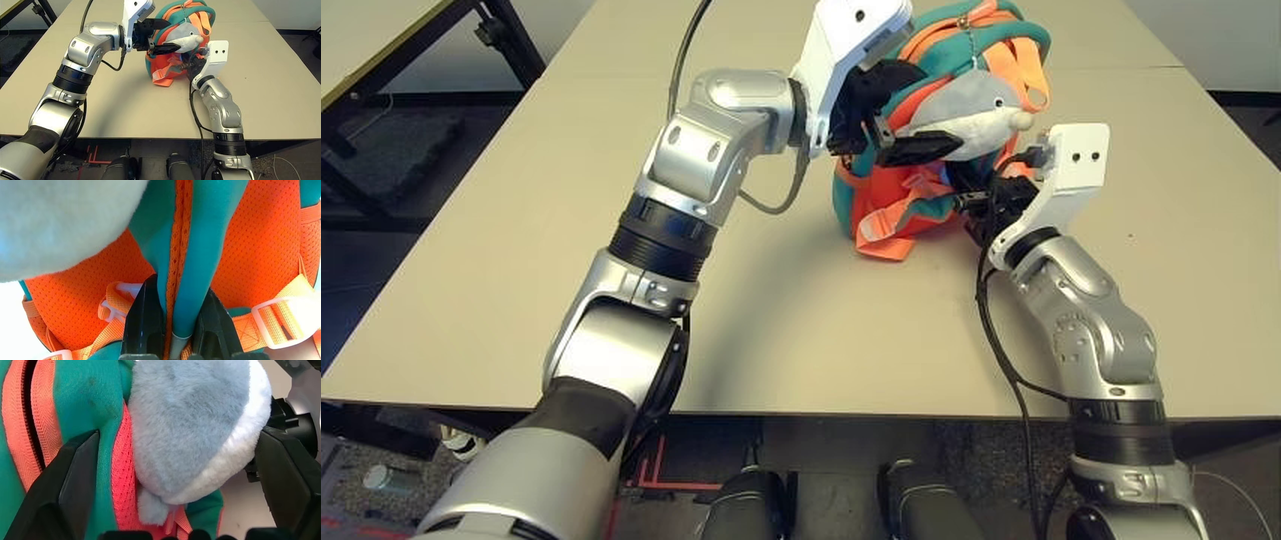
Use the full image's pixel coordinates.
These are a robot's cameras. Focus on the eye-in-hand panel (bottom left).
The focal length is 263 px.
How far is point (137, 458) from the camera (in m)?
0.118
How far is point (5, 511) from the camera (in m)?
0.119
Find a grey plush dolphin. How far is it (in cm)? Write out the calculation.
Pixel: (200, 415)
Edge pixels: (132, 431), (267, 420)
Size in pixels = √((267 - 132)² + (431 - 420)²) = 135 px
Actual size ≈ 6.0 cm
Distance from the camera = focal length × actual size / size in pixels = 263 × 6.0 / 135 = 11.7 cm
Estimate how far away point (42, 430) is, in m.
0.110
